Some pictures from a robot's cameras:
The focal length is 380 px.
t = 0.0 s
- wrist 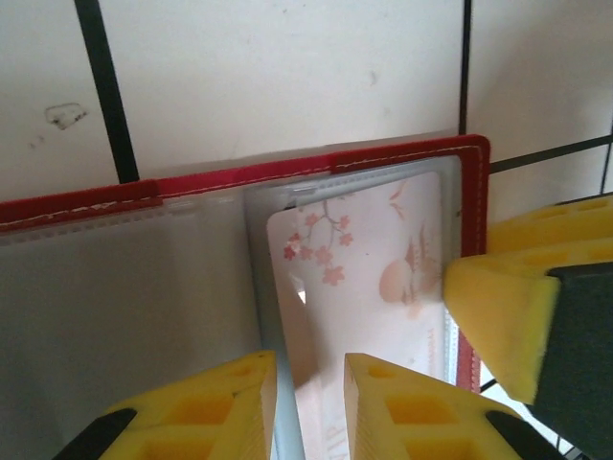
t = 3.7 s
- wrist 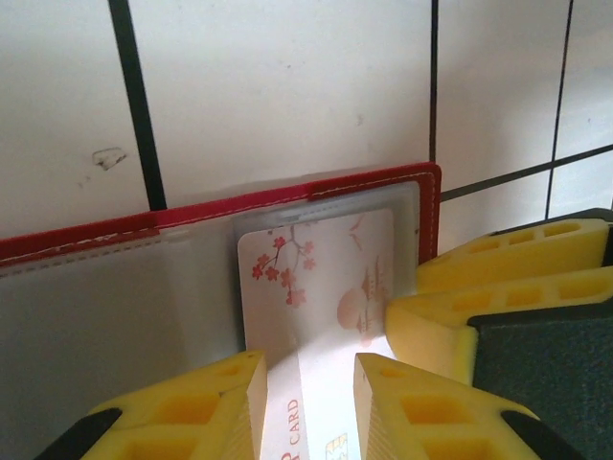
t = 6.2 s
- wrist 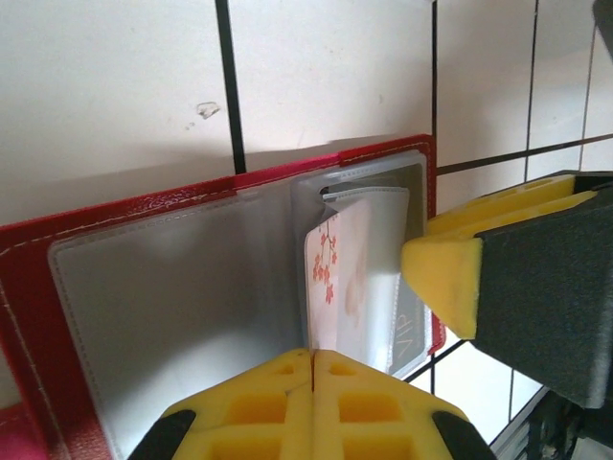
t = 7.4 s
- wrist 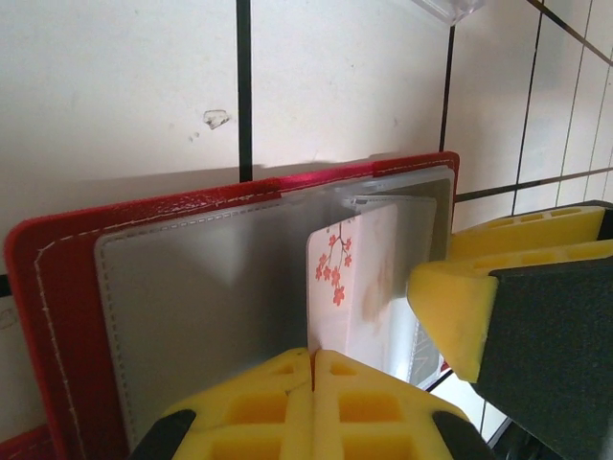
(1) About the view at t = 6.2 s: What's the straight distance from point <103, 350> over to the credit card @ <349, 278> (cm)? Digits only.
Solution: 7.0
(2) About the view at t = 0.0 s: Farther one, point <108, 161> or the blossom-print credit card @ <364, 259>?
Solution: blossom-print credit card @ <364, 259>
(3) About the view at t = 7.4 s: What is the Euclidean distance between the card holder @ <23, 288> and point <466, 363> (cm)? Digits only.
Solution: 10.8
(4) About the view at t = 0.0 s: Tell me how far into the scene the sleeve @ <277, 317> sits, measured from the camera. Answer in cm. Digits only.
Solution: 9.2
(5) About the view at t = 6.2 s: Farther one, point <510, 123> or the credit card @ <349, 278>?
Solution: point <510, 123>
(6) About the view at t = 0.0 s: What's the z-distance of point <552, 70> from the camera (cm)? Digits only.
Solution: 13.7
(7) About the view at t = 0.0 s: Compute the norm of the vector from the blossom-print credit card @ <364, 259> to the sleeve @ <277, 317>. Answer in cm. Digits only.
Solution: 2.7
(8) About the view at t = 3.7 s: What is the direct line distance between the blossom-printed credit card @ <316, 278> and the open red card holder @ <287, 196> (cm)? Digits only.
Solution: 2.4
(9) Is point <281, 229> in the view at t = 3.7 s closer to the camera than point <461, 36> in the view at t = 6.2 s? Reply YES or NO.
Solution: YES
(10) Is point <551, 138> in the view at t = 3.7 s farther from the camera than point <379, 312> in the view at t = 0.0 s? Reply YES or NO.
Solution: YES
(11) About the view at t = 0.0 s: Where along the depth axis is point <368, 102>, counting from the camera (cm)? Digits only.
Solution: 10.1
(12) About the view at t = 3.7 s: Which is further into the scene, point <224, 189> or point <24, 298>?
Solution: point <224, 189>
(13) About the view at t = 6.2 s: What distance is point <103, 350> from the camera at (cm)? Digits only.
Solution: 9.3
